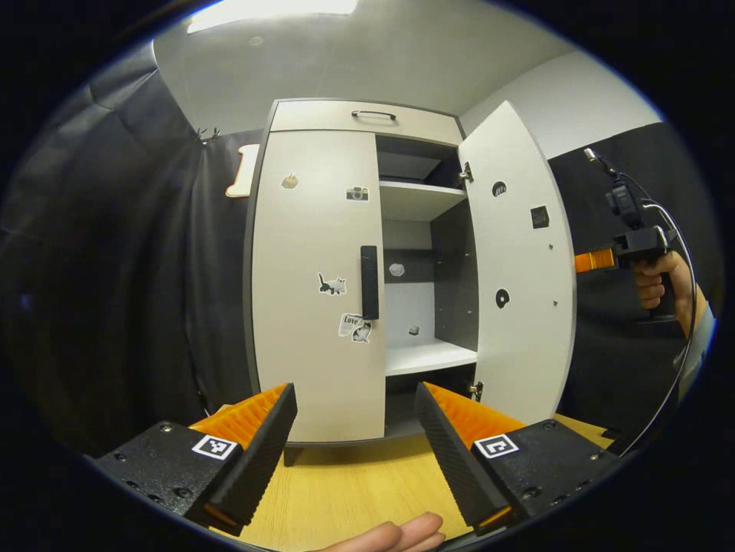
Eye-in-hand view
distance camera the spot at (455, 156)
Round it.
That's 57cm.

Give the range difference of the spot at (417, 264) relative to the spot at (293, 459). Round it.
My estimate is 37cm.

What's the depth of the spot at (232, 294) in this frame? Round it.
It's about 81cm away.

Who's farther from the camera here, the spot at (362, 365) or the spot at (185, 150)?
The spot at (185, 150), I'd say.

Range to the spot at (475, 205)? Round it.
Maybe 51cm.

Not the pixel distance, the real one: how far is the spot at (417, 264) from the spot at (455, 156)? Round it.
About 42cm apart.

